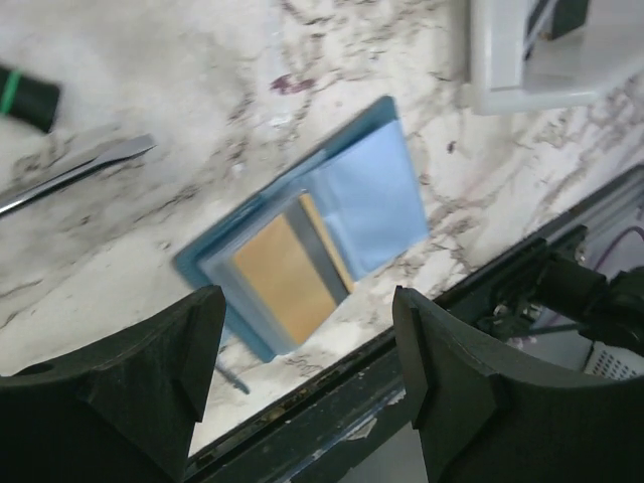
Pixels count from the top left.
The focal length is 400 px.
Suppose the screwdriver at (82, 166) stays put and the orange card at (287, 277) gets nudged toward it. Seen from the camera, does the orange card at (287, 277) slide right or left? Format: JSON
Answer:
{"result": "left"}
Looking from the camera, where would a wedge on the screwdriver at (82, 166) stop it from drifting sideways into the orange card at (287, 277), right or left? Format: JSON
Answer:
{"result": "right"}
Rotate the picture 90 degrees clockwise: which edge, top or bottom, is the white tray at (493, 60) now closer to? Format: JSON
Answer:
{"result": "bottom"}
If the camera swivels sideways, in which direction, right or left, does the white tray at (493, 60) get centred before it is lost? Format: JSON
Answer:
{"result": "right"}
